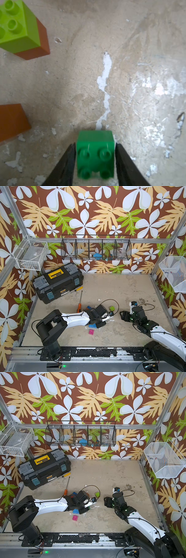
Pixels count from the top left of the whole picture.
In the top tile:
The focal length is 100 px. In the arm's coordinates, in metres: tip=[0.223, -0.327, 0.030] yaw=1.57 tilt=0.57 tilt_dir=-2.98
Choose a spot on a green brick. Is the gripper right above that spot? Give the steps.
Green brick: at (95, 154)
Going straight down, the gripper lands at: (96, 150)
Offset right in the picture ≈ 0.000 m
Offset up in the picture ≈ 0.001 m
Picture right, in the arm's axes = (cos(yaw), sin(yaw)) = (cos(1.57), sin(1.57)) = (0.001, 1.000)
Picture up, in the arm's axes = (-sin(yaw), cos(yaw)) = (-1.000, 0.001)
Move = offset right × picture right + offset up × picture up = 0.000 × (0.001, 1.000) + 0.001 × (-1.000, 0.001) = (-0.001, 0.000) m
Goal = tip + move = (0.223, -0.327) + (-0.001, 0.000) = (0.222, -0.327) m
Length of the move = √((-0.001)² + 0.000²) = 0.001 m
Lined up (within 0.02 m)? 0.001 < 0.02, so yes
